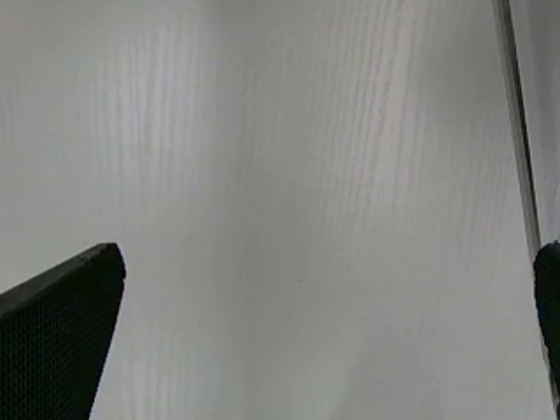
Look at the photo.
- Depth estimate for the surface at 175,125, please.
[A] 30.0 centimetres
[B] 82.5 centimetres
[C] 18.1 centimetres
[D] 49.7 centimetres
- A
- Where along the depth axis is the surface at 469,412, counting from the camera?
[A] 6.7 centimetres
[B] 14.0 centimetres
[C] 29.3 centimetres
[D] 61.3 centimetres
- C
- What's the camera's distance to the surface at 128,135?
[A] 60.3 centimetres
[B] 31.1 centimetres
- B
